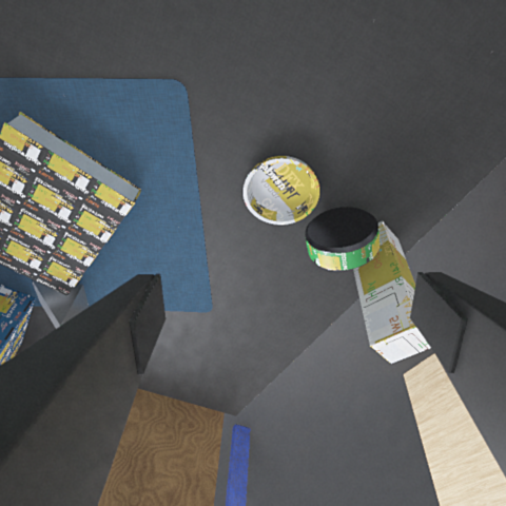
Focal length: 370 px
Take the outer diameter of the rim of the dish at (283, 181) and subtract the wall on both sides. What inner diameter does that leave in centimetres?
8.2 centimeters

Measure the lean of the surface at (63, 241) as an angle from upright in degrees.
90 degrees

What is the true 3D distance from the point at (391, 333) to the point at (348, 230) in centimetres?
12.4 centimeters

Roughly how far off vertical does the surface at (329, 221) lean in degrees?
0 degrees

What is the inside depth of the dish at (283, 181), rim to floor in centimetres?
1.6 centimeters

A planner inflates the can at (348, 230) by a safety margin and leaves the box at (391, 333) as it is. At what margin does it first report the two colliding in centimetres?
0.8 centimeters

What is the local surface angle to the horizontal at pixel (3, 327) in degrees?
90 degrees

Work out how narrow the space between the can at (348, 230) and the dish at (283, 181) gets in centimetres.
0.9 centimeters

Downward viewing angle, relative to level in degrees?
49 degrees

